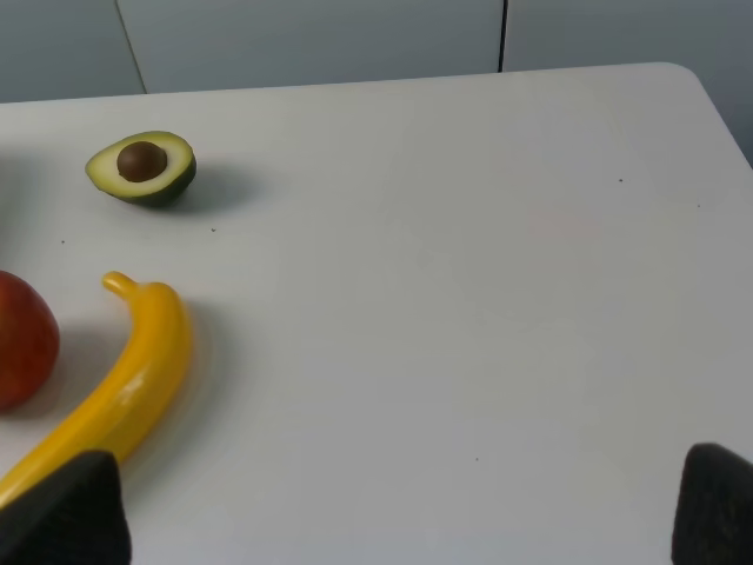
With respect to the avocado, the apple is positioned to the left in the frame.
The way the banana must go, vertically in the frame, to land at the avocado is up.
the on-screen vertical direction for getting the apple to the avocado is up
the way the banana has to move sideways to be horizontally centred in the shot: right.
